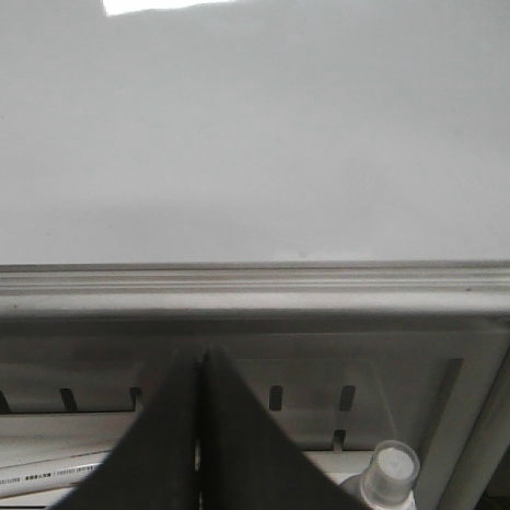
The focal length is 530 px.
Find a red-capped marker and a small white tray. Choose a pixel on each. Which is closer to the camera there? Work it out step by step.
Red-capped marker: at (16, 480), depth ≈ 29.3 cm
Small white tray: at (4, 438), depth ≈ 32.4 cm
Compare the depths: 29.3 < 32.4
Closer: red-capped marker
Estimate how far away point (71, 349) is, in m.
0.245
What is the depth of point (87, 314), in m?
0.214
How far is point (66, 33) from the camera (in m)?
0.207
